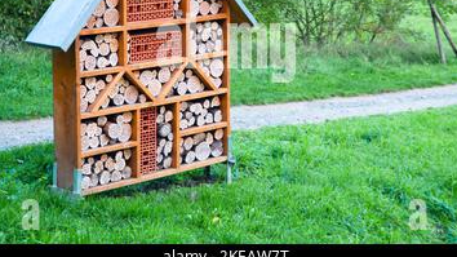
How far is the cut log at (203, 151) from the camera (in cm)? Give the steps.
Opposite edges: (202, 141), (202, 160)
Actual size ≈ 22.4 cm
Size in the image = 160 − 141 = 19 px
Focal length ≈ 820 px
Depth = focal length × actual size / size in the image = 820 × 22.4 / 19 = 966.7 cm
